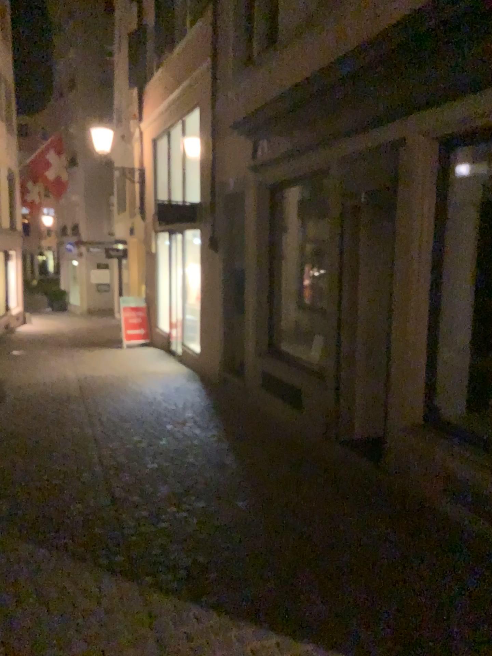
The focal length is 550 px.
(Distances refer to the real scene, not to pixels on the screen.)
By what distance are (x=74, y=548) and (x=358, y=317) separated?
3.01m

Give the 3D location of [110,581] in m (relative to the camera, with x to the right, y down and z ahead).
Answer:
(-0.70, 1.36, 2.89)

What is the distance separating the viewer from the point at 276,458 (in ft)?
15.4

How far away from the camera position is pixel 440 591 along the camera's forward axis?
2.69 m

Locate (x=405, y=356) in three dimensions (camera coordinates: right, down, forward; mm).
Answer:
(1155, 256, 3992)

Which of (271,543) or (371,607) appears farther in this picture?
(271,543)

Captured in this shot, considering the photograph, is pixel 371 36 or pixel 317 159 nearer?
pixel 371 36

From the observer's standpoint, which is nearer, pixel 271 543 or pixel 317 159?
pixel 271 543

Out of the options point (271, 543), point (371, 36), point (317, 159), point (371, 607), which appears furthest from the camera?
point (317, 159)

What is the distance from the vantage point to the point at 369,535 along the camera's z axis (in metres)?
3.32

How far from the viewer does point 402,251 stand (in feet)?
13.0

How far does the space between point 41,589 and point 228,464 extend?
2034 millimetres

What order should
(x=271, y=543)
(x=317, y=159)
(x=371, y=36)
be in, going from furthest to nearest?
1. (x=317, y=159)
2. (x=371, y=36)
3. (x=271, y=543)

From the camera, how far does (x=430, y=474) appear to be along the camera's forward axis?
3.72 m

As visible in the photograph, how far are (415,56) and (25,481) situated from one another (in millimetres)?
4122

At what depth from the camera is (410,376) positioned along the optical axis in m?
4.01

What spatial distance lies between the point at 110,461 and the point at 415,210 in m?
3.17

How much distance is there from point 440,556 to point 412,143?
2631 mm

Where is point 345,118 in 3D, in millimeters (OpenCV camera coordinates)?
(824, -1655, 4508)

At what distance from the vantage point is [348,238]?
4.88 metres

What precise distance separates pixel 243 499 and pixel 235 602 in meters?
1.21

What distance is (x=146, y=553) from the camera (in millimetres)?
3170

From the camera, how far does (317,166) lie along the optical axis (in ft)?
16.2
